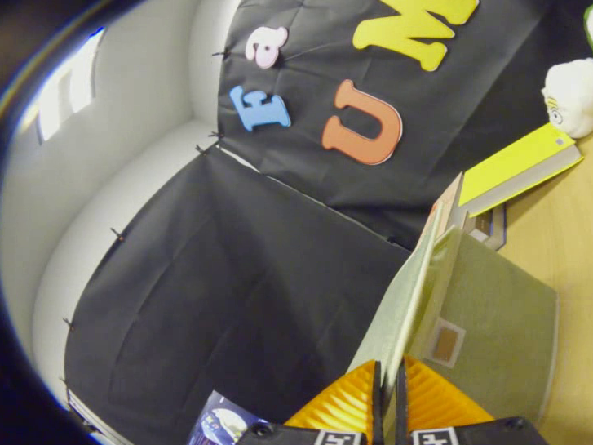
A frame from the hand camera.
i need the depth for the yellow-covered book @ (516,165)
34.9 centimetres
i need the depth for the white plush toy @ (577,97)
18.0 centimetres
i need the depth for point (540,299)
17.3 centimetres
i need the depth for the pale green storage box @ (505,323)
15.5 centimetres
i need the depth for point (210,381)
86.7 centimetres
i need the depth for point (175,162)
188.6 centimetres
